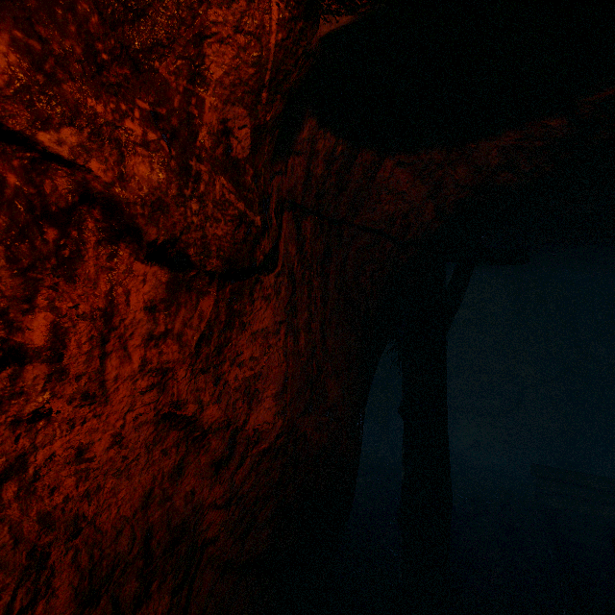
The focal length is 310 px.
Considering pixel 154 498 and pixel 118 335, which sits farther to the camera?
pixel 154 498

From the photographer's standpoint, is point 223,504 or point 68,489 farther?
point 223,504

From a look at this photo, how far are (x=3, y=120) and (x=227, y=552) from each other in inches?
81.5

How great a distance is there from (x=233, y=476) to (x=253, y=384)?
47 cm

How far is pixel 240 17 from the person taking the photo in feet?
3.47

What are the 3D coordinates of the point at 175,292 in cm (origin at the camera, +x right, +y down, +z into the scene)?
(-49, -6, 114)

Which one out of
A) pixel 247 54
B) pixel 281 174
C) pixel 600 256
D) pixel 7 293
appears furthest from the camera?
pixel 600 256

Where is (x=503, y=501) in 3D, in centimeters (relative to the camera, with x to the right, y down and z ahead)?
(350, 347, 551)

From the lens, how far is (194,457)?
1363 millimetres

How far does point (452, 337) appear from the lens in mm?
8055

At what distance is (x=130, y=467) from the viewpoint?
1109 mm

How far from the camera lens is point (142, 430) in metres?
1.14

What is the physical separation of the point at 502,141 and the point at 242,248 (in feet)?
6.95

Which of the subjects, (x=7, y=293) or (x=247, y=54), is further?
(x=247, y=54)

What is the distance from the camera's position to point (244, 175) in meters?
1.38

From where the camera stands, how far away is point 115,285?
3.22 ft

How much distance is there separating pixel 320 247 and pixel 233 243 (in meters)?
1.02

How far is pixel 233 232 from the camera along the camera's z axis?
1.37 m

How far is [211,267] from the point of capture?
1270 millimetres

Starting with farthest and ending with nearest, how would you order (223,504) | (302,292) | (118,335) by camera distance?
1. (302,292)
2. (223,504)
3. (118,335)

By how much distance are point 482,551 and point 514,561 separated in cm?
38

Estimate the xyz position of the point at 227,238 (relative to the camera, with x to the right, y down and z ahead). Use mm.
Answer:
(-350, -299, 1340)

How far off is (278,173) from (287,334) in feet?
3.10
